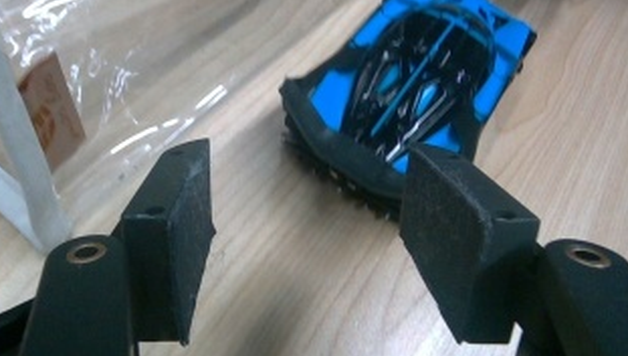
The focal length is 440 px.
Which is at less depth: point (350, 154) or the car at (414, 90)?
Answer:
Out of point (350, 154) and the car at (414, 90), closest to the camera is point (350, 154).
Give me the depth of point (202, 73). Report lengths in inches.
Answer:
The camera is separated from point (202, 73) by 7 in.
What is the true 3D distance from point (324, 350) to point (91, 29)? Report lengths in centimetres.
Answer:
The distance from point (324, 350) to point (91, 29) is 17 cm.
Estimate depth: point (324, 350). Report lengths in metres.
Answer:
Looking through the camera, point (324, 350) is about 0.14 m away.
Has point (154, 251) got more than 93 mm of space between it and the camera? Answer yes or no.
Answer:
No.
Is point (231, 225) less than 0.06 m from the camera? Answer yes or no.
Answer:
No.
